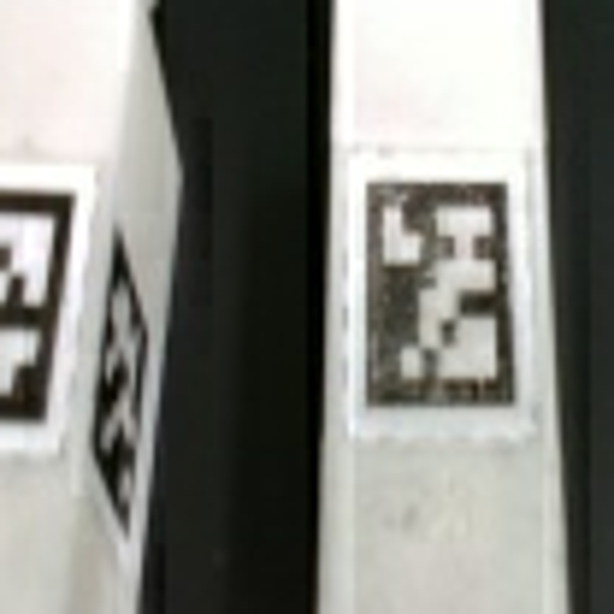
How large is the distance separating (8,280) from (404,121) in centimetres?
5.3

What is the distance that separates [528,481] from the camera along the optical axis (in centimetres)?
11.2

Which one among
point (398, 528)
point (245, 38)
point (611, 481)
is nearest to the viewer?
point (398, 528)

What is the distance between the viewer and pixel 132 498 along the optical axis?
0.456 feet

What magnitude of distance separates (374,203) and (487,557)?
32 mm

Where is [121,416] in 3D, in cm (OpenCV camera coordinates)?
(-2.6, 0.9, 13.4)

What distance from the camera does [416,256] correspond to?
4.80 inches

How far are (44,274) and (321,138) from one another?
0.06 m

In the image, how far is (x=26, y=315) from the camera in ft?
0.41

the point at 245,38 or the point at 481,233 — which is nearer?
the point at 481,233

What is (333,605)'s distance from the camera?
0.11m

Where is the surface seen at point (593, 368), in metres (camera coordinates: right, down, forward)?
(0.047, 0.006, 0.149)

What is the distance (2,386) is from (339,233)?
4.3 centimetres

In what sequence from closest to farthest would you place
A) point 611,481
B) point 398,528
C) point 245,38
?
point 398,528
point 611,481
point 245,38

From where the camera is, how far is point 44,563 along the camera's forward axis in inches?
4.51

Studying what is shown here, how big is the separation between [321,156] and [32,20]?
49mm

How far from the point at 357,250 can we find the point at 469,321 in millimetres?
16

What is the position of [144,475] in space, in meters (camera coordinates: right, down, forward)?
(-0.024, 0.014, 0.144)

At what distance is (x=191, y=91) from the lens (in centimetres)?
16.9

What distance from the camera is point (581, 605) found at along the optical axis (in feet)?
0.45

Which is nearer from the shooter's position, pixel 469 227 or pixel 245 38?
pixel 469 227

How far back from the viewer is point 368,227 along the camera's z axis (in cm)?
12.4
